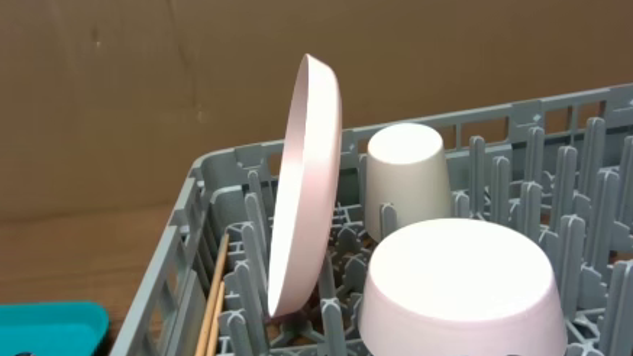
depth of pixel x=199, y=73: 57.1 centimetres
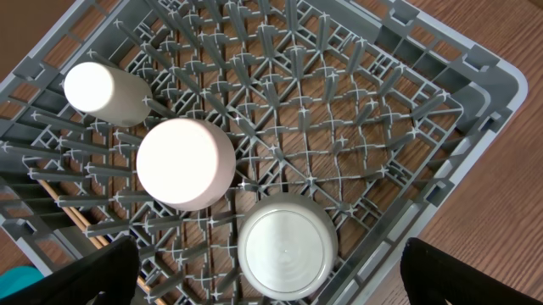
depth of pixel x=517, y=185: 34.7 centimetres
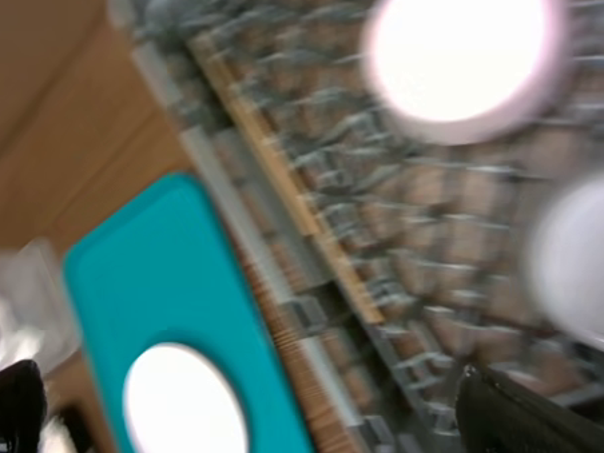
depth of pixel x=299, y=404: 43.5 centimetres
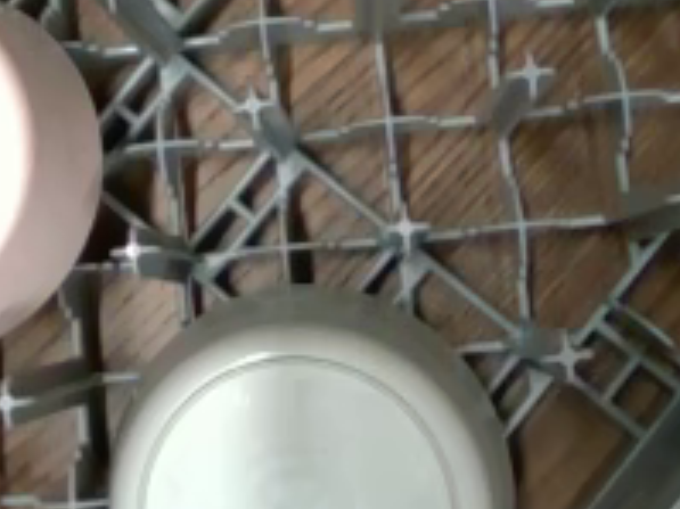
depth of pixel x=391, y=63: 38.3 centimetres
